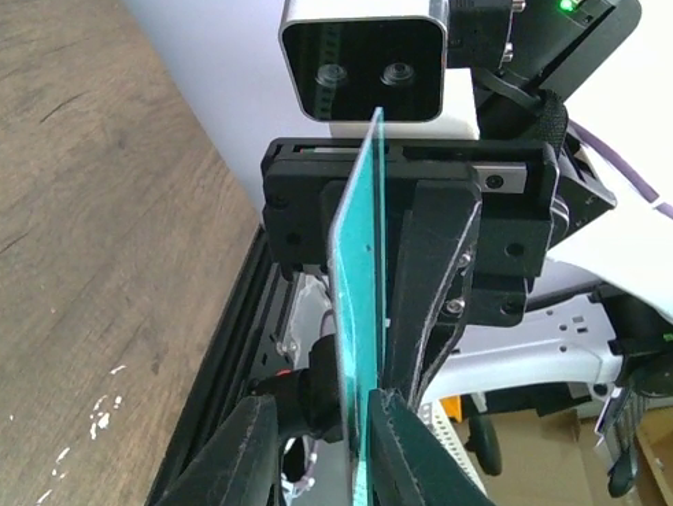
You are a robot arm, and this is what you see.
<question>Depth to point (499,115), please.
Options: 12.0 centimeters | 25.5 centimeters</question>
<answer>25.5 centimeters</answer>
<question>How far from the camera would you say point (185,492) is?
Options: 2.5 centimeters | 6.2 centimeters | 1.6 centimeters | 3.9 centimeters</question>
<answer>6.2 centimeters</answer>
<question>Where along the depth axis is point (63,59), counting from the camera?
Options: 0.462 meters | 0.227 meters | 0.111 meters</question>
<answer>0.462 meters</answer>
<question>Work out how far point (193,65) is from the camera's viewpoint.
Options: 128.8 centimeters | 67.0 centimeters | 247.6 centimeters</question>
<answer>67.0 centimeters</answer>
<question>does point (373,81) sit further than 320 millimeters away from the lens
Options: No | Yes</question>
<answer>No</answer>
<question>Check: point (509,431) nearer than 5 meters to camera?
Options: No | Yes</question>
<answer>Yes</answer>
